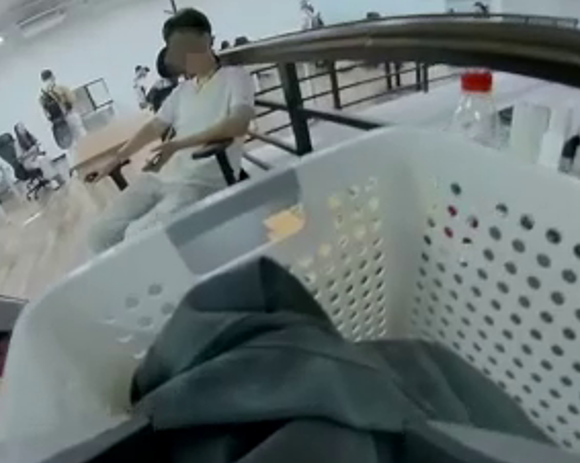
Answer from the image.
(1) Has the dark garment at (292,375) got more than 20 centimetres of space between it and the camera?
Solution: no
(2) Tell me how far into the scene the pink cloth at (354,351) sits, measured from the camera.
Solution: can't see any pink cloth
